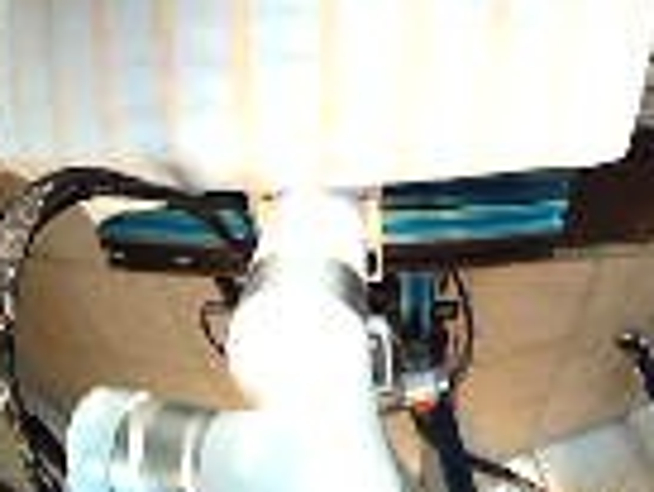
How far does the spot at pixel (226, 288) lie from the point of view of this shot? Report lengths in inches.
21.7 in
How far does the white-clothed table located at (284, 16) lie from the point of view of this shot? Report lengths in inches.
9.3 in
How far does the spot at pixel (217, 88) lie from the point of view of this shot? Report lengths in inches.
10.8 in
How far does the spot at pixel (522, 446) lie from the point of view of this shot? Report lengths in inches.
95.5 in
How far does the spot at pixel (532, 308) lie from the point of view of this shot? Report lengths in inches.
57.8 in
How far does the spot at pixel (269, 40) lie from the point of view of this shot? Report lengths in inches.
9.8 in
